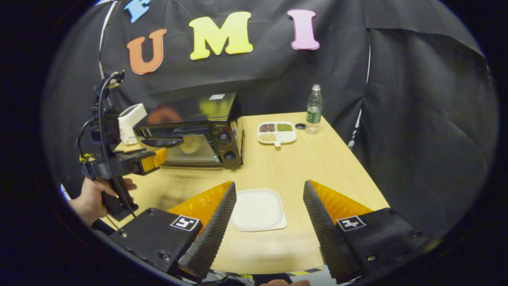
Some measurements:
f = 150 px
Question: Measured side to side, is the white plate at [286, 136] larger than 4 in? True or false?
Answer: true

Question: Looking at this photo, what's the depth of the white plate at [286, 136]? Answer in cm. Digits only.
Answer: 59.2

